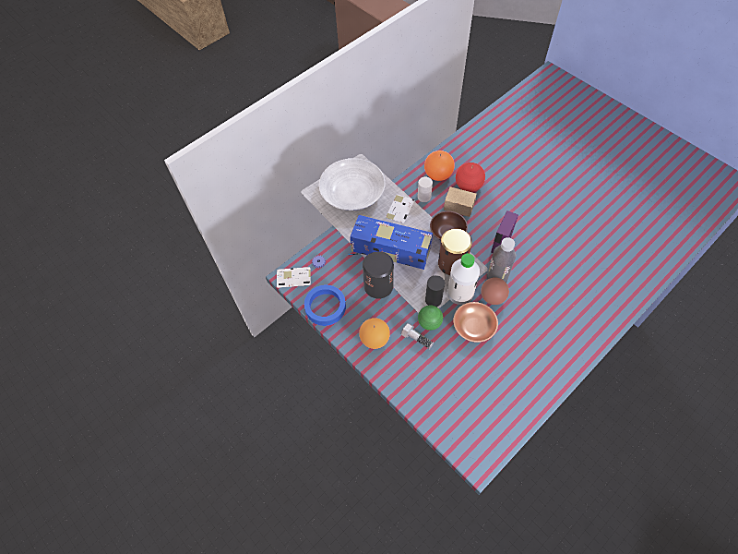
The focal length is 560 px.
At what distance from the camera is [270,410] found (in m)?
2.189

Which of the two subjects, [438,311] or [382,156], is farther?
[382,156]

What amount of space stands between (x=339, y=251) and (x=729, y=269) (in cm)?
191.9

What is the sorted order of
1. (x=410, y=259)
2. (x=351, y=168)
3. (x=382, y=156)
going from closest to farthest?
1. (x=410, y=259)
2. (x=351, y=168)
3. (x=382, y=156)

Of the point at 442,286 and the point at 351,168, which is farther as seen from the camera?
the point at 351,168

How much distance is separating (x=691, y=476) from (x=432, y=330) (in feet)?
4.470

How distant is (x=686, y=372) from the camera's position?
2.217 metres

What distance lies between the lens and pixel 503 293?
52.39 inches

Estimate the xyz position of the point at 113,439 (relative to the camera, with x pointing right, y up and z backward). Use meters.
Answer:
(-0.980, -0.622, -2.150)

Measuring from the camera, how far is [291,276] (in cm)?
143.8

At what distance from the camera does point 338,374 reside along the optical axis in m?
2.256

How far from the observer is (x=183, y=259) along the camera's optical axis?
255.8 cm

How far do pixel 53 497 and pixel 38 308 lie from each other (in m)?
0.831

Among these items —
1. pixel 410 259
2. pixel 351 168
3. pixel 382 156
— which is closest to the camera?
pixel 410 259

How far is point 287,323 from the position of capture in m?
2.378

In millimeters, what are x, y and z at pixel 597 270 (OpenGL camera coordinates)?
(580, 18, -1421)

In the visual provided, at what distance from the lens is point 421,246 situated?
1.391 meters

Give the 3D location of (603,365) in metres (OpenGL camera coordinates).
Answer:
(0.940, -0.353, -2.242)

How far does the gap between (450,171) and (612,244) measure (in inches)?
18.29

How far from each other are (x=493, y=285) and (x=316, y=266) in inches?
17.61

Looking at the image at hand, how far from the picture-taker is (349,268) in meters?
1.446

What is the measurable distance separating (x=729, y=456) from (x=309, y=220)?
1.767 meters

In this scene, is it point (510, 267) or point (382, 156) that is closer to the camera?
point (510, 267)
